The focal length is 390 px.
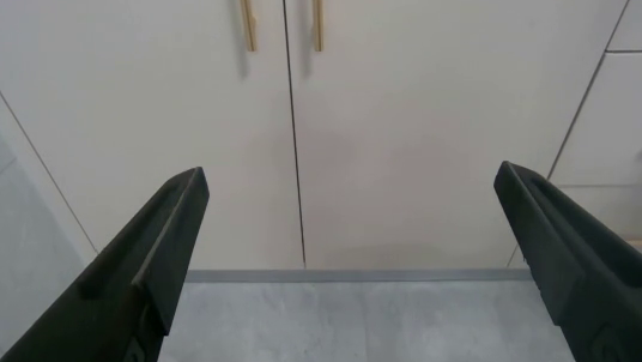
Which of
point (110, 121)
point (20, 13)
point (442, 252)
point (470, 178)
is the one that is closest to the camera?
point (20, 13)

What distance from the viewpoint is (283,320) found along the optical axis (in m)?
0.749

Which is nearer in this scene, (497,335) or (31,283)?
(31,283)

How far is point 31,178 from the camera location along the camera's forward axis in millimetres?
575

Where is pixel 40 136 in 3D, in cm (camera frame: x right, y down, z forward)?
(-38.4, -6.1, 53.2)

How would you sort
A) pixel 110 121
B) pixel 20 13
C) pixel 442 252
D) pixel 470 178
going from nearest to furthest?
pixel 20 13, pixel 110 121, pixel 470 178, pixel 442 252

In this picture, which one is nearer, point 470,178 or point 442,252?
point 470,178

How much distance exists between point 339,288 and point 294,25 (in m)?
0.535

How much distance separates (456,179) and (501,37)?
0.215 metres

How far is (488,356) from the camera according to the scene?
0.689m

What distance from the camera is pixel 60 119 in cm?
51.6

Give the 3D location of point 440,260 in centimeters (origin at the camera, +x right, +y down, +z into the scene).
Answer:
(22.3, 14.9, 72.4)

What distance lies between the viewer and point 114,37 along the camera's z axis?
454 millimetres

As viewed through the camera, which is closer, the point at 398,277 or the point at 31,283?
the point at 31,283

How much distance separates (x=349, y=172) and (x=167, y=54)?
28.8 cm

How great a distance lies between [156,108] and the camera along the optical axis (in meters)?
0.511

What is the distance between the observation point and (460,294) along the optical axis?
78.8cm

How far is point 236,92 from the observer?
501mm

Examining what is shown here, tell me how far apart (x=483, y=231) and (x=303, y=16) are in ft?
1.548

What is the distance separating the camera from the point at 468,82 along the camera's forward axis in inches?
19.74

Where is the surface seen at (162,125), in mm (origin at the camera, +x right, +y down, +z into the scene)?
(-213, -75, 526)

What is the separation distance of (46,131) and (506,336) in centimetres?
82.9

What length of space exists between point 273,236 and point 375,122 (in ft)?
0.879
